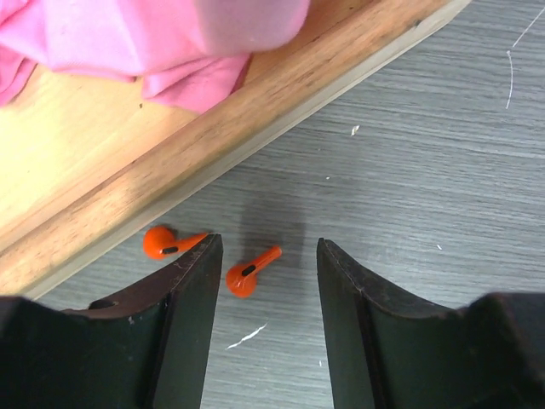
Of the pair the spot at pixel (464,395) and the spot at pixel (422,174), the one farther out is the spot at pixel (422,174).
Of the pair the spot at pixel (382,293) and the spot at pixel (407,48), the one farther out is the spot at pixel (407,48).
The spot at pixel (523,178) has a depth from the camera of 17.1 centimetres.
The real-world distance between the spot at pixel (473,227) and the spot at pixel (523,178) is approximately 3.6 centimetres.
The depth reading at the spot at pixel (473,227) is 17.3 centimetres.
